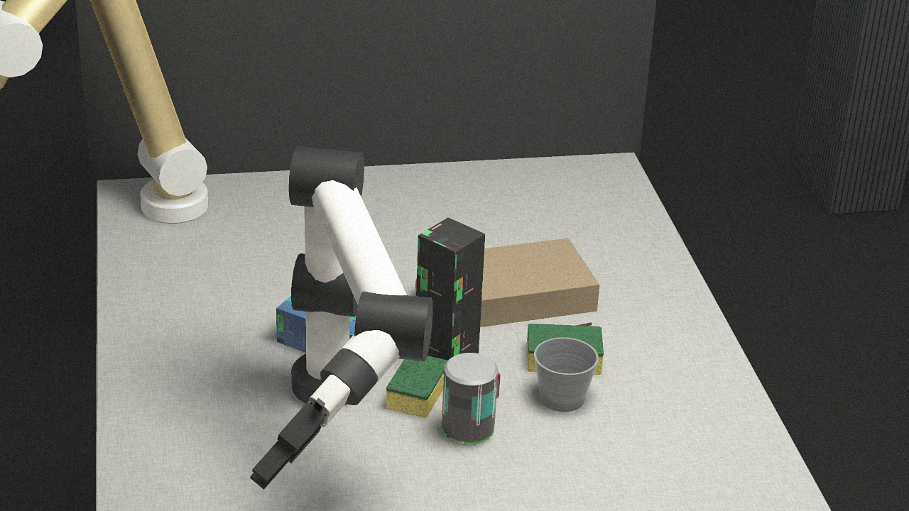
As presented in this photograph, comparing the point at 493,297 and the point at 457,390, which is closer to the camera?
the point at 457,390

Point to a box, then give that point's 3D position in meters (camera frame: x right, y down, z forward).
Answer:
[452,285], at (-0.004, 0.043, 2.411)

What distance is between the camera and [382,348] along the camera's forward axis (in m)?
2.078

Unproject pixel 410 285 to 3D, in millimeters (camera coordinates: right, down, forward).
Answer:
(-69, 48, 2688)

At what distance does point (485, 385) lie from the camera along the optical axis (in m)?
2.296

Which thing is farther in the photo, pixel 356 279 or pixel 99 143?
pixel 99 143

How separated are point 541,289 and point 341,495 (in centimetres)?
52.5

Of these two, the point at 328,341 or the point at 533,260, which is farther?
the point at 533,260

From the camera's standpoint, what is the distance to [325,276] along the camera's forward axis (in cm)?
231.2

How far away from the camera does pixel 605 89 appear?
301.5 cm

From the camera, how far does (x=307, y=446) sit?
2333mm

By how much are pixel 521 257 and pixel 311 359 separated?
0.439 m

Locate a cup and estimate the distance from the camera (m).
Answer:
(564,372), 2.465 m

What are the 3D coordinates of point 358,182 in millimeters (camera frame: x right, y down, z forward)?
(-127, -98, 2260)

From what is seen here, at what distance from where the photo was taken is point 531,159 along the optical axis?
10.031 ft

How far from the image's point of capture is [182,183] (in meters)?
2.793

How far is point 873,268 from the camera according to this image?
3933mm

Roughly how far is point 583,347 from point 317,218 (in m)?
0.447

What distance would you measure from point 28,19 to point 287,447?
0.852 meters
